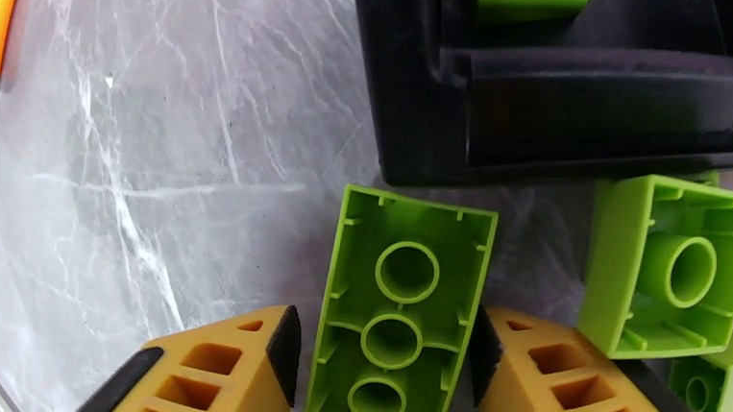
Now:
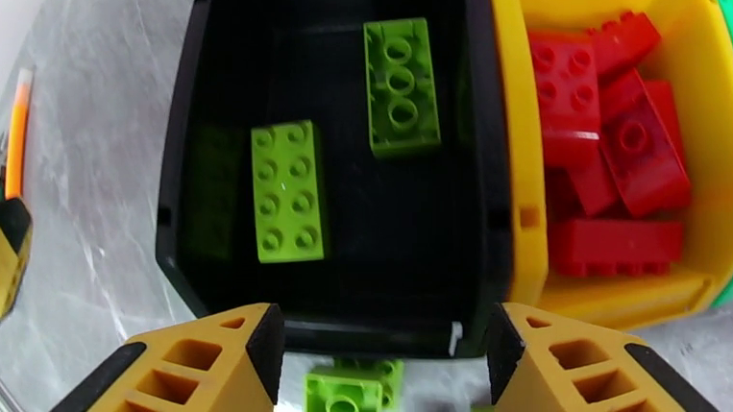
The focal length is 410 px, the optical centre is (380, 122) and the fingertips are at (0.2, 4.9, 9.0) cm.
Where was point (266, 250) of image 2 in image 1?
out of view
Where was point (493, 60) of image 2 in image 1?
out of view
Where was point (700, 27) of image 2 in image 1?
out of view
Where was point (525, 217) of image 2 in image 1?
out of view
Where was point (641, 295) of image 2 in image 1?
out of view
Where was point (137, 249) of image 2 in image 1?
[176, 56]
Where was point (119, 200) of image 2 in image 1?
out of view
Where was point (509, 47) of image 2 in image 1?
out of view
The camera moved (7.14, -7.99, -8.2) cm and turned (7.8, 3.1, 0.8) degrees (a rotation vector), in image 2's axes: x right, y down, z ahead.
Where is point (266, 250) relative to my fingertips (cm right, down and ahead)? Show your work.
Same point in image 1: out of view, so can't triangulate
Depth ≈ 17.2 cm
Right of the camera ≈ -5.1 cm
Down from the camera ≈ 5.7 cm
Offset = (right, down, depth) - fingertips = (-5.1, 5.7, 17.2) - (0.2, 4.9, 9.0) = (-5.3, 0.8, 8.2) cm
Would closing now pinch that exact spot? no
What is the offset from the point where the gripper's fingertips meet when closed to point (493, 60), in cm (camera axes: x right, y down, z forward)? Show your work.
Same point in image 1: out of view, so can't triangulate
Depth ≈ 13.1 cm
Right of the camera = (x - centre x) × depth / focal length = (493 - 380) × 13.1 / 410 = 3.6 cm
Down from the camera = (y - centre y) × depth / focal length = (60 - 122) × 13.1 / 410 = -2.0 cm
Offset = (right, down, depth) - fingertips = (3.6, -2.0, 13.1) - (0.2, 4.9, 9.0) = (3.4, -6.9, 4.1) cm
Would closing now pinch that exact spot? no
